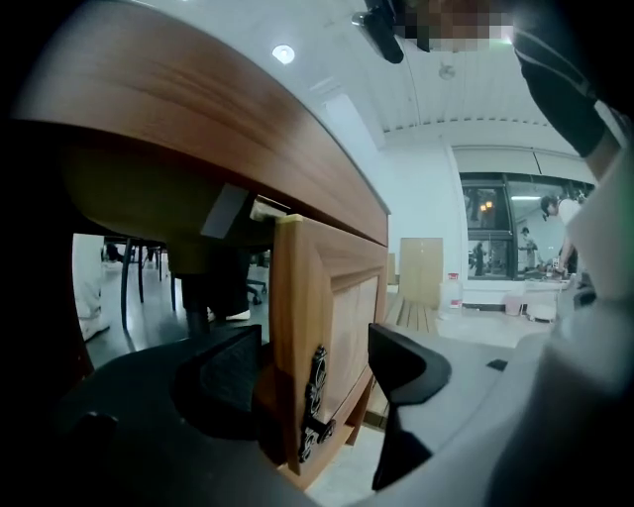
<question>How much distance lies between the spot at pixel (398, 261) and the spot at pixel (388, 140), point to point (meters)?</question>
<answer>2.121m</answer>
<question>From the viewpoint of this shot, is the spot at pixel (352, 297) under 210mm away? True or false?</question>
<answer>true</answer>
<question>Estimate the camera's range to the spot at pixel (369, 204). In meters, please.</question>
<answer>0.197m</answer>
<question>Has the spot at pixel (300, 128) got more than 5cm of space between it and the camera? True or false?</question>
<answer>true</answer>
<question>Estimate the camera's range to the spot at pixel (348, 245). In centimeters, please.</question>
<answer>13.2cm</answer>
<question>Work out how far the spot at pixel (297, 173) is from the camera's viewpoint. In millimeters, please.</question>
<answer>82mm</answer>
